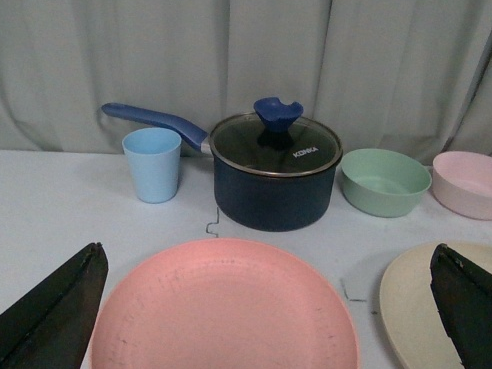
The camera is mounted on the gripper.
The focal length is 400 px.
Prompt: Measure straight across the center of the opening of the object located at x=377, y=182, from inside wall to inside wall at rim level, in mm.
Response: about 115mm

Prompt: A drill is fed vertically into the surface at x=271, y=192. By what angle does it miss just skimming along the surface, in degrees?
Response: about 6 deg

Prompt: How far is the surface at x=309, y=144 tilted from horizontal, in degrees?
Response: about 1 deg

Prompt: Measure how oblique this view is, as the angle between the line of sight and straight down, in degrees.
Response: about 55 deg

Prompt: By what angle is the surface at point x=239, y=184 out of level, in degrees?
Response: about 84 deg

